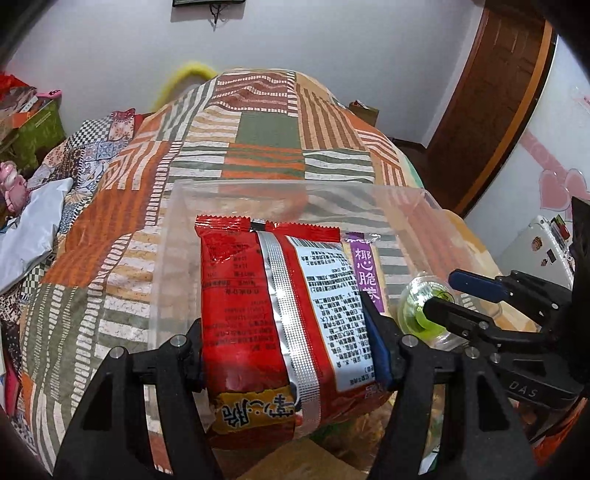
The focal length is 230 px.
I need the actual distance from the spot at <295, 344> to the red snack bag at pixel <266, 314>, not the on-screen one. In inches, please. about 0.6 inches
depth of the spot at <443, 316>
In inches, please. about 4.8 inches
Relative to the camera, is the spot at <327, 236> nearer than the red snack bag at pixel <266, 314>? nope
